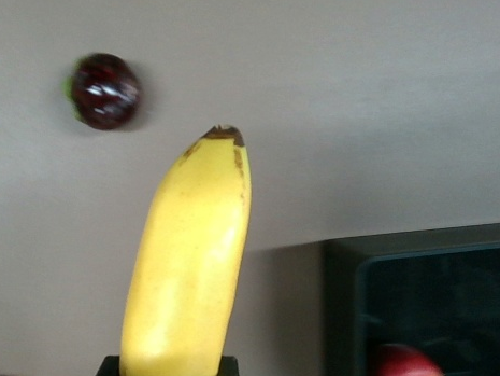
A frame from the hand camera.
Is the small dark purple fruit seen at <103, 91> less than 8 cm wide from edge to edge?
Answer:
Yes.
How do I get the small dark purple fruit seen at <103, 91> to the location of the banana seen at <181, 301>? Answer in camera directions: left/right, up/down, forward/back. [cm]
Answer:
Right 6.8 cm, down 13.4 cm, back 20.0 cm.
